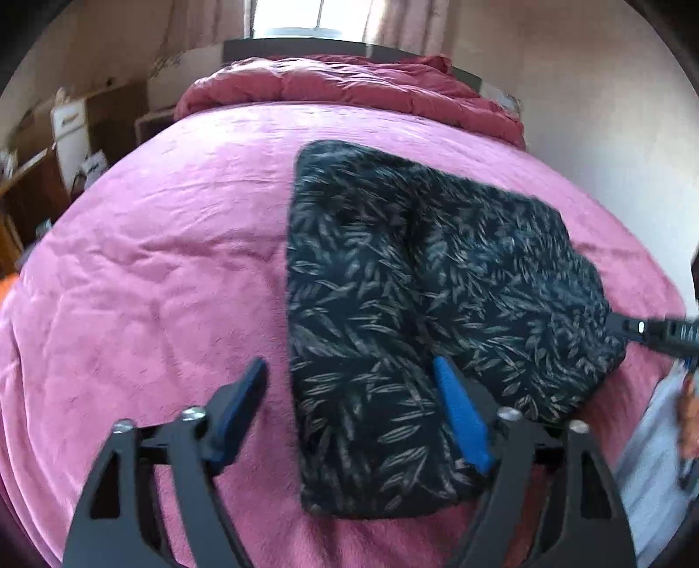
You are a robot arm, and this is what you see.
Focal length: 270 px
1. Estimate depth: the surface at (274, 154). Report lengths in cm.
32.9 cm
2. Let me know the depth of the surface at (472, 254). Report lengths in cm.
17.4 cm
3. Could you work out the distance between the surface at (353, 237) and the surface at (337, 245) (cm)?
1.2 cm
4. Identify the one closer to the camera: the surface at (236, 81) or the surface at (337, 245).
the surface at (337, 245)
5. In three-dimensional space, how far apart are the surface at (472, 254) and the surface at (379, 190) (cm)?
7.9 cm
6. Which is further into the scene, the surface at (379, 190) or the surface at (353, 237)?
the surface at (379, 190)
